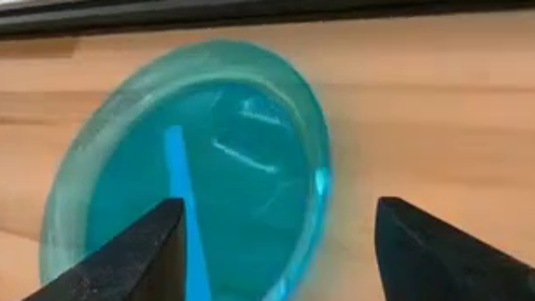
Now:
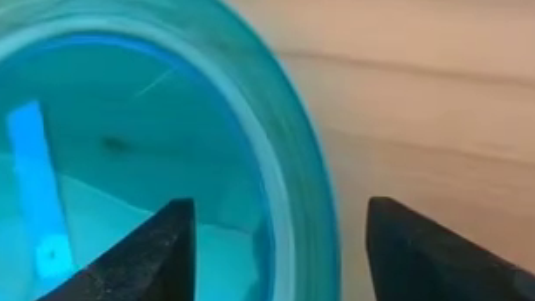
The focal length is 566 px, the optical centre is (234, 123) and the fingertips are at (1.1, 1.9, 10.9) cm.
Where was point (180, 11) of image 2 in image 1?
[261, 68]
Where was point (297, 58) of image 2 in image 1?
[323, 86]
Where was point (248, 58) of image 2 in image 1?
[295, 89]
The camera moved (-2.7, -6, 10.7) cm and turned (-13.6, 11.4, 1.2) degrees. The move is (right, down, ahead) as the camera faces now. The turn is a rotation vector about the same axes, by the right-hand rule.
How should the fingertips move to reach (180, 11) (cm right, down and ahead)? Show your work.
In image 1: (261, 68)
Lens distortion: small
With the camera's turn undone = (261, 68) rotated by (13.6, -11.4, -1.2) degrees = (143, -75)
Shift in y = -75 - 11 = -86 px
Pixels from centre = -75 - 123 = -198 px
Depth = (focal length * move down - pixels from centre * move ahead) / shift = (566 * (-6) - (-198) * 10.7) / (-86) = (-3396 - (-2118.6)) / (-86) = -1277.4 / (-86) = 14.9 cm
Right of the camera = (x - centre x) * depth / focal length = (180 - 234) * 14.9 / 566 = -1.4 cm
Down from the camera = (y - centre y) * depth / focal length = (11 - 123) * 14.9 / 566 = -2.9 cm
Offset = (right, down, depth) - fingertips = (-1.4, -2.9, 14.9) - (1.1, 1.9, 10.9) = (-2.5, -4.8, 4.0) cm
Between the fingers? no
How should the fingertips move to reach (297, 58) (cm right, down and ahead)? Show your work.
In image 1: (323, 86)
Lens distortion: small
With the camera's turn undone = (323, 86) rotated by (13.6, -11.4, -1.2) degrees = (208, -54)
Shift in y = -54 - 58 = -112 px
Pixels from centre = -54 - 123 = -177 px
Depth = (focal length * move down - pixels from centre * move ahead) / shift = (566 * (-6) - (-177) * 10.7) / (-112) = (-3396 - (-1893.9)) / (-112) = -1502.1 / (-112) = 13.4 cm
Right of the camera = (x - centre x) * depth / focal length = (297 - 234) * 13.4 / 566 = 1.5 cm
Down from the camera = (y - centre y) * depth / focal length = (58 - 123) * 13.4 / 566 = -1.5 cm
Offset = (right, down, depth) - fingertips = (1.5, -1.5, 13.4) - (1.1, 1.9, 10.9) = (0.4, -3.4, 2.5) cm
Between the fingers? no
